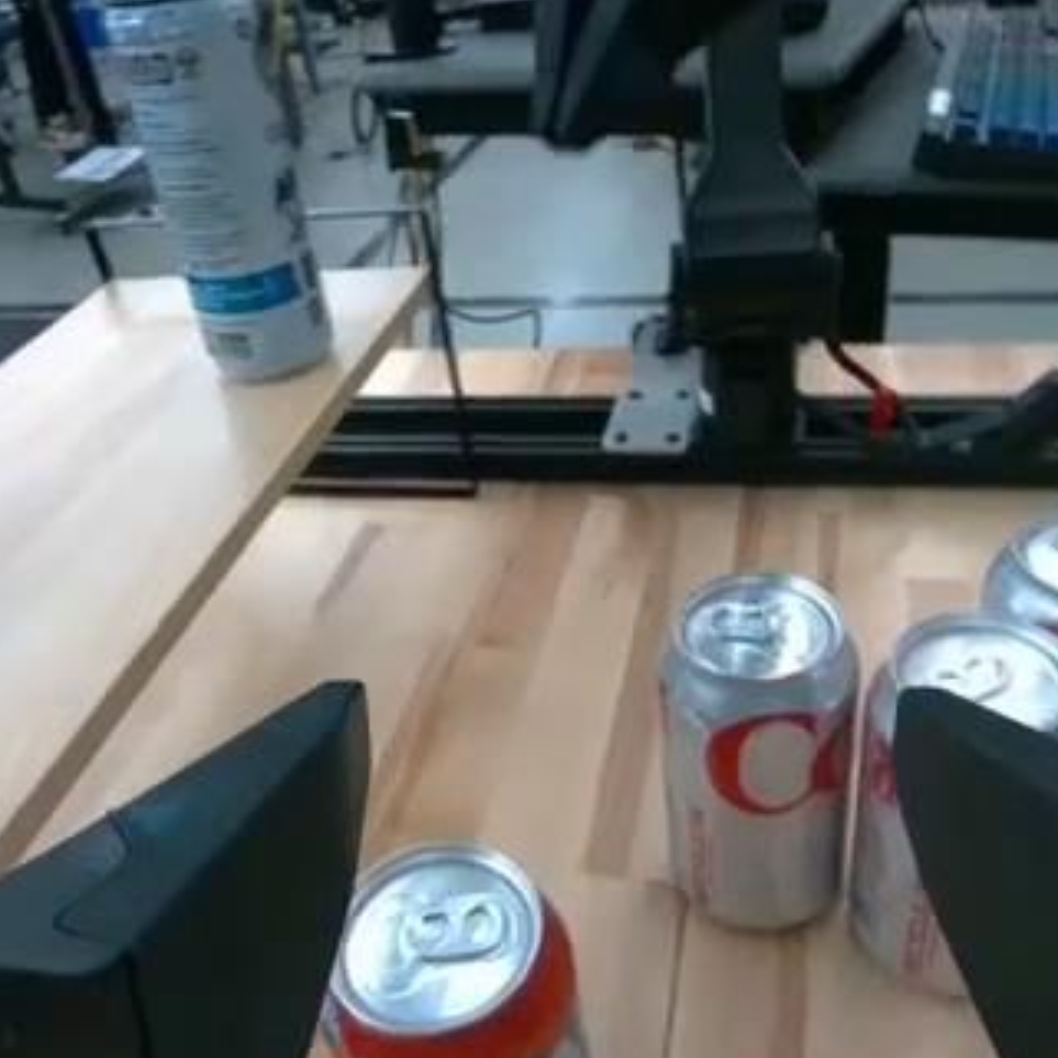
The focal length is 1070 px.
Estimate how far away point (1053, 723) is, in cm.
29.2
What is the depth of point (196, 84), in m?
0.400
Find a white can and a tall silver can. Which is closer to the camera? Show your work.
White can: at (192, 74), depth ≈ 39.8 cm
Tall silver can: at (759, 667), depth ≈ 32.4 cm
Compare the depths: 32.4 < 39.8
Answer: tall silver can
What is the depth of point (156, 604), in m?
0.348
